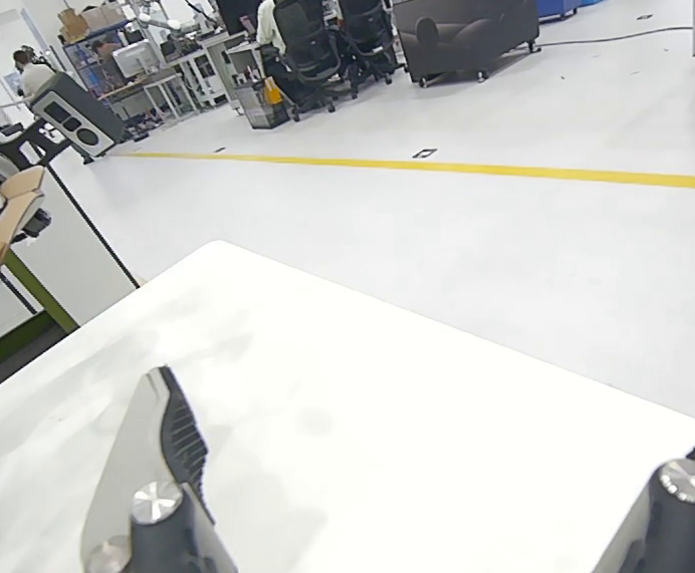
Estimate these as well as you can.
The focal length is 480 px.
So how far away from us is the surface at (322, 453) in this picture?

Depth: 40.7cm.

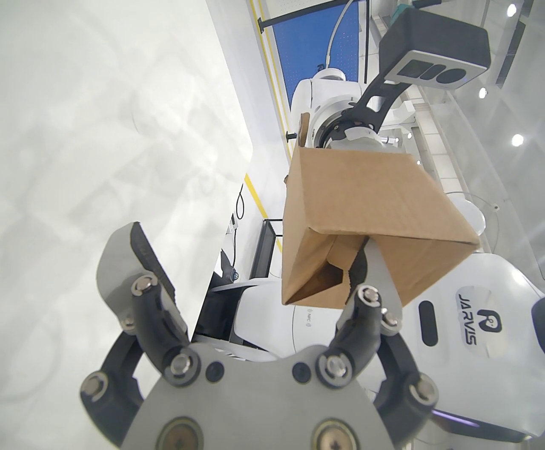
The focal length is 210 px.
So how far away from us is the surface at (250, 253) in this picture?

Depth: 208.5cm.

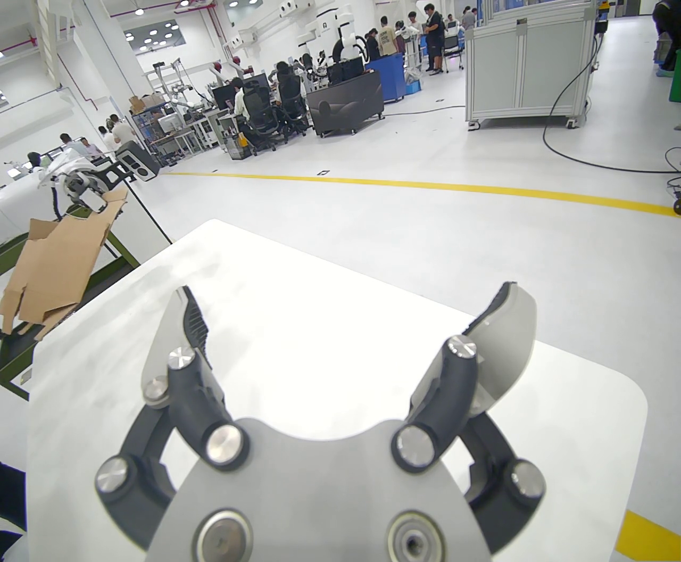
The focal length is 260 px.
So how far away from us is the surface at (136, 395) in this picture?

Depth: 37.9cm.

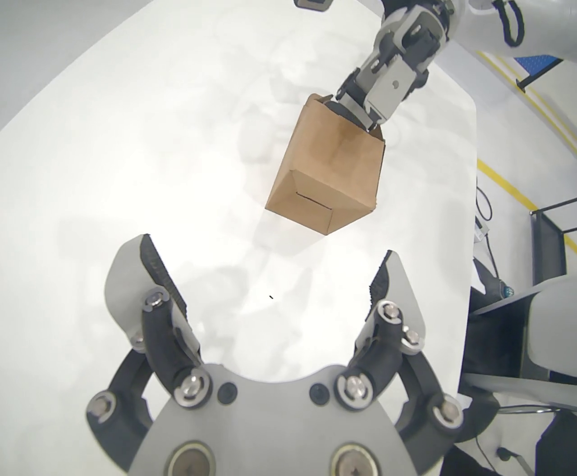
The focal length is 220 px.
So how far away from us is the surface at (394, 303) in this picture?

Depth: 8.6cm.

